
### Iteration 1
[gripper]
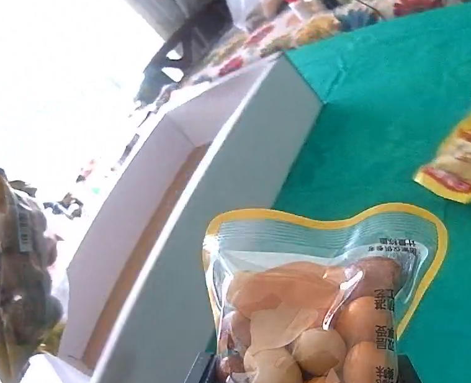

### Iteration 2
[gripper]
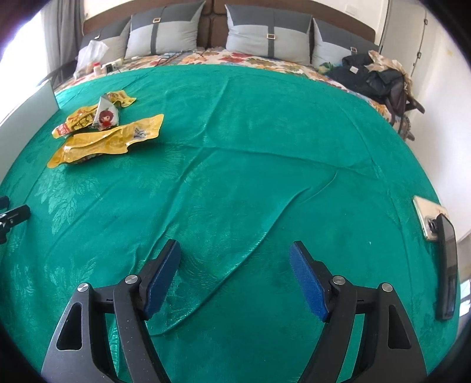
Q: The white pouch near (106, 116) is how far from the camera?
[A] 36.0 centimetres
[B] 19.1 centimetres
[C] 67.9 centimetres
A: [B]
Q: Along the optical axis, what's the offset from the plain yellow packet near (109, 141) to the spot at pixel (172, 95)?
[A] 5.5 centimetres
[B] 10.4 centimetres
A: [B]
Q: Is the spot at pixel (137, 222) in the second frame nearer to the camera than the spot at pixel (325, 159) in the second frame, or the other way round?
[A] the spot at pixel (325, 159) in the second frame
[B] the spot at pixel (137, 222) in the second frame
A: [B]
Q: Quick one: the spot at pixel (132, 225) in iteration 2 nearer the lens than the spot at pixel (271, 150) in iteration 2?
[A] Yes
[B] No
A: [A]
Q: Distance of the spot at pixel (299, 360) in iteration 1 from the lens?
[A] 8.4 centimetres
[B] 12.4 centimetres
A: [A]
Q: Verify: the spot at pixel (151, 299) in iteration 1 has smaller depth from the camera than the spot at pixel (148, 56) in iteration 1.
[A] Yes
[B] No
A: [A]
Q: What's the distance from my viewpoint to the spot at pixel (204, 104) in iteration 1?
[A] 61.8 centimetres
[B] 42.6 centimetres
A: [A]
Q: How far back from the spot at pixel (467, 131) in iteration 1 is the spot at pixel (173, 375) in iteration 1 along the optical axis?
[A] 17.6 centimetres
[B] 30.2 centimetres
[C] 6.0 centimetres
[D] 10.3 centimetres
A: [C]
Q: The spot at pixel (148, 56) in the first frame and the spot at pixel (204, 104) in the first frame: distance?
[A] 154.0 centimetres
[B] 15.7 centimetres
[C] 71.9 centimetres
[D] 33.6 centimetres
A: [A]
